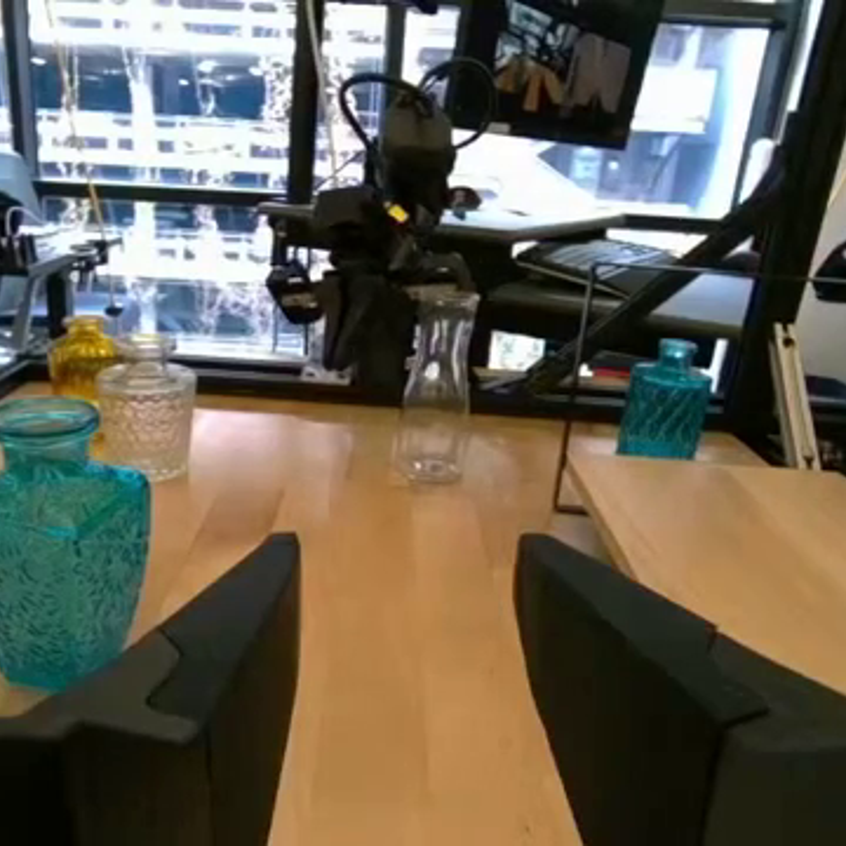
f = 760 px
For someone facing the lens head-on, which arm, left or right, could reach the squarish teal-blue vase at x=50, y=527 without crossing their body? Answer: right
Which way should the squarish teal-blue vase slide to reach the farther side edge of the photo, left or right? Answer: right
